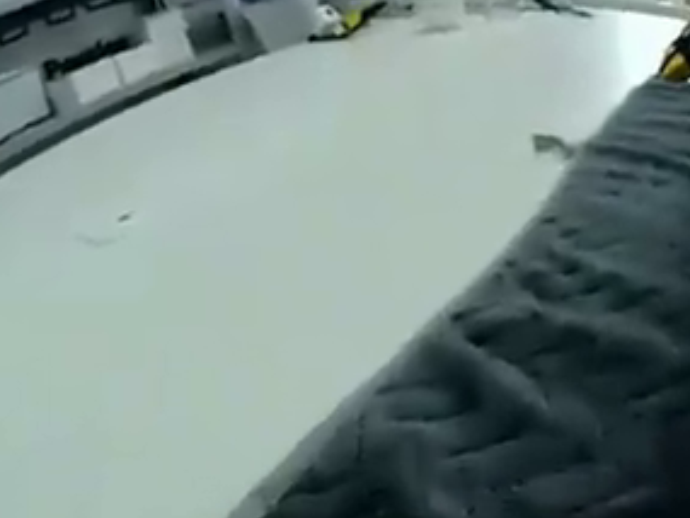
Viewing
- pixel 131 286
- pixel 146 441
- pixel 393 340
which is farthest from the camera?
pixel 131 286

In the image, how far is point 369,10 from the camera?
119.8 cm

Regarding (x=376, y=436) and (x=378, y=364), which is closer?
(x=376, y=436)

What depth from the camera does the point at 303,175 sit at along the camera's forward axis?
1.188 ft

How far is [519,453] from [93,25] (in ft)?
9.66

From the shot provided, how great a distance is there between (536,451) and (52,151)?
0.91 meters

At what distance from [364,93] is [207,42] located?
95.45 inches

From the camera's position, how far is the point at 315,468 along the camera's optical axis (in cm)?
13.6

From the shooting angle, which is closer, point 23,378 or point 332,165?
point 23,378

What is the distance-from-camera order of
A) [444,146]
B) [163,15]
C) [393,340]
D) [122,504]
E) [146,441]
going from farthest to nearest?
1. [163,15]
2. [444,146]
3. [393,340]
4. [146,441]
5. [122,504]

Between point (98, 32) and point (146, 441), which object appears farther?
point (98, 32)

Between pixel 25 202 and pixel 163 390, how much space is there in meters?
0.47

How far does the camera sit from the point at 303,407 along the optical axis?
166mm

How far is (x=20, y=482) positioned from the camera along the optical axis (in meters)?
0.15

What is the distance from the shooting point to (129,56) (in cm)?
210.0

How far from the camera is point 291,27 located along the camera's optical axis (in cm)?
244.1

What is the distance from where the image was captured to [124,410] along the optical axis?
0.585ft

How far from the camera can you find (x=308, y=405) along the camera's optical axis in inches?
6.56

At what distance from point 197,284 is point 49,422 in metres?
0.10

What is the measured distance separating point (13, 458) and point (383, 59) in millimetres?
779

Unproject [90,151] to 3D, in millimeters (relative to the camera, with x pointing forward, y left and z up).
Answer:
(668, 353, 170)

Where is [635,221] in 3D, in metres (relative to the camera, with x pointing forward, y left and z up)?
(0.234, -0.150, 0.027)

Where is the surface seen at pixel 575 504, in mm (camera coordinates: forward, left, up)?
(114, -64, -58)
